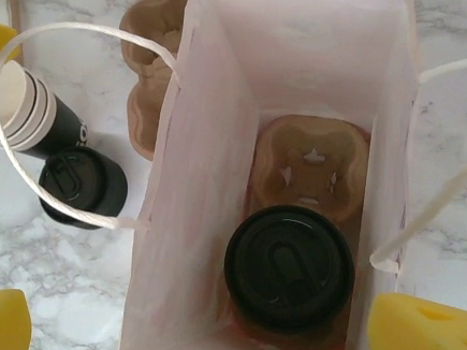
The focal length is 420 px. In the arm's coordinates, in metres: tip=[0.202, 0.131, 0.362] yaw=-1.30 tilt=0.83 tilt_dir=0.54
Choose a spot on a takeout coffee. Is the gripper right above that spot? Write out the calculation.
Takeout coffee: at (288, 266)
Spot straight below the gripper: (288, 311)
Error right in the image: about 0.000 m
Error up in the image: about 0.028 m
Image right, in the arm's axes = (cos(yaw), sin(yaw)) = (cos(-1.30), sin(-1.30)) = (0.267, -0.964)
Image up, in the arm's axes = (-sin(yaw), cos(yaw)) = (0.964, 0.267)
Move = error right * image right + error up * image up = 0.000 * (0.267, -0.964) + 0.028 * (0.964, 0.267) = (0.027, 0.007) m
Target = tip + move = (0.202, 0.131) + (0.027, 0.007) = (0.229, 0.138) m
Length of the move = sqrt(0.027^2 + 0.007^2) = 0.028 m
Lined up (within 0.02 m)? 0.028 >= 0.02, so no
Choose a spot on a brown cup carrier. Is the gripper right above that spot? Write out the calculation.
Brown cup carrier: at (314, 151)
Spot straight below the gripper: (288, 311)
Error right in the image: about 0.023 m
Error up in the image: about 0.155 m
Image right, in the arm's axes = (cos(yaw), sin(yaw)) = (cos(-1.30), sin(-1.30)) = (0.267, -0.964)
Image up, in the arm's axes = (-sin(yaw), cos(yaw)) = (0.964, 0.267)
Move = error right * image right + error up * image up = 0.023 * (0.267, -0.964) + 0.155 * (0.964, 0.267) = (0.156, 0.019) m
Target = tip + move = (0.202, 0.131) + (0.156, 0.019) = (0.358, 0.150) m
Length of the move = sqrt(0.156^2 + 0.019^2) = 0.157 m
Lined up (within 0.02 m)? 0.157 >= 0.02, so no
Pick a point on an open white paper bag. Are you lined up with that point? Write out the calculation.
Open white paper bag: at (207, 212)
Spot straight below the gripper: (288, 311)
Error right in the image: about -0.052 m
Error up in the image: about 0.066 m
Image right, in the arm's axes = (cos(yaw), sin(yaw)) = (cos(-1.30), sin(-1.30)) = (0.267, -0.964)
Image up, in the arm's axes = (-sin(yaw), cos(yaw)) = (0.964, 0.267)
Move = error right * image right + error up * image up = -0.052 * (0.267, -0.964) + 0.066 * (0.964, 0.267) = (0.050, 0.068) m
Target = tip + move = (0.202, 0.131) + (0.050, 0.068) = (0.252, 0.199) m
Length of the move = sqrt(0.050^2 + 0.068^2) = 0.084 m
Lined up (within 0.02 m)? 0.084 >= 0.02, so no
